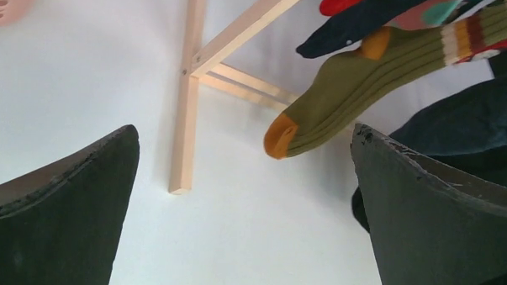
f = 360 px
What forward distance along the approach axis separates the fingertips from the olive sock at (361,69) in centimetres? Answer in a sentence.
Moving straight along its axis, the tool tip reaches the level of the olive sock at (361,69) after 15.0cm.
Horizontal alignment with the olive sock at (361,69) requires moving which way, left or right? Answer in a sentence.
In this image, the olive sock at (361,69) sits on the gripper's right.
